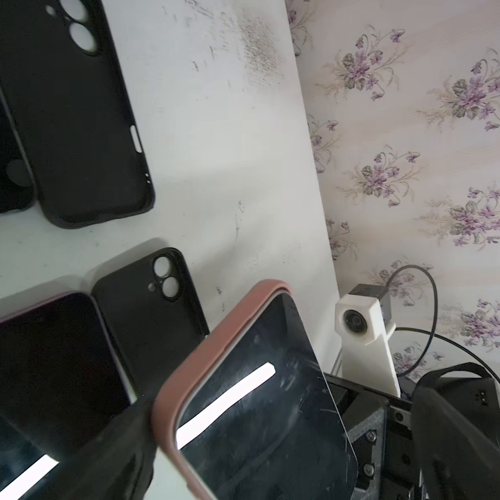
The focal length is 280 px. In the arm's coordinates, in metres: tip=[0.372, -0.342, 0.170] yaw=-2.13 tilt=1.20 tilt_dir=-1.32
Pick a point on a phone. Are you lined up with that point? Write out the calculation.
Phone: at (249, 431)
Going straight down, the gripper lands at: (62, 379)
Gap right in the picture ≈ 0.012 m
Gap up in the picture ≈ -0.012 m
Picture right, in the arm's axes = (cos(yaw), sin(yaw)) = (cos(-2.13), sin(-2.13)) = (-0.531, -0.848)
Picture up, in the arm's axes = (-sin(yaw), cos(yaw)) = (0.848, -0.531)
Move = gap right × picture right + gap up × picture up = 0.012 × (-0.531, -0.848) + (-0.012) × (0.848, -0.531) = (-0.017, -0.004) m
Target = tip + move = (0.372, -0.342) + (-0.017, -0.004) = (0.355, -0.346) m
Distance to move = √((-0.017)² + (-0.004)²) = 0.017 m
Lined up (within 0.02 m)? 0.017 < 0.02, so yes
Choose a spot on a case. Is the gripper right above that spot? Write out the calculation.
Case: at (63, 89)
Going straight down, the gripper lands at: (62, 379)
Gap right in the picture ≈ -0.032 m
Gap up in the picture ≈ 0.164 m
Picture right, in the arm's axes = (cos(yaw), sin(yaw)) = (cos(-2.13), sin(-2.13)) = (-0.531, -0.848)
Picture up, in the arm's axes = (-sin(yaw), cos(yaw)) = (0.848, -0.531)
Move = gap right × picture right + gap up × picture up = -0.032 × (-0.531, -0.848) + 0.164 × (0.848, -0.531) = (0.156, -0.060) m
Target = tip + move = (0.372, -0.342) + (0.156, -0.060) = (0.528, -0.402) m
Distance to move = √(0.156² + (-0.060)²) = 0.167 m
Lined up (within 0.02 m)? 0.167 ≥ 0.02, so no
